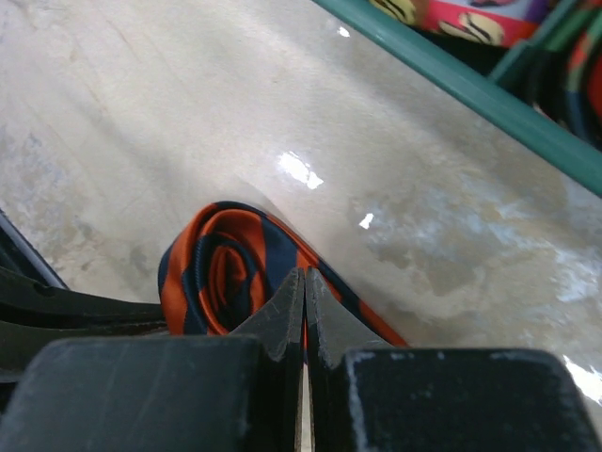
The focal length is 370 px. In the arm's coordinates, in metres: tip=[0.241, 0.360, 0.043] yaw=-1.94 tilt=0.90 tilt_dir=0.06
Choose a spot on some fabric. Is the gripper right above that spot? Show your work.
Fabric: pixel (227, 264)
Going straight down, the gripper lands at: (335, 264)
Offset right in the picture ≈ -0.049 m
Offset up in the picture ≈ -0.001 m
Picture right, in the arm's axes = (cos(yaw), sin(yaw)) = (cos(-1.94), sin(-1.94)) = (-0.361, -0.933)
Picture up, in the arm's axes = (-sin(yaw), cos(yaw)) = (0.933, -0.361)
Move = offset right × picture right + offset up × picture up = -0.049 × (-0.361, -0.933) + (-0.001) × (0.933, -0.361) = (0.017, 0.046) m
Goal = tip + move = (0.241, 0.360) + (0.017, 0.046) = (0.258, 0.406) m
Length of the move = √(0.017² + 0.046²) = 0.049 m
Lined up (within 0.02 m)? 0.049 ≥ 0.02, so no
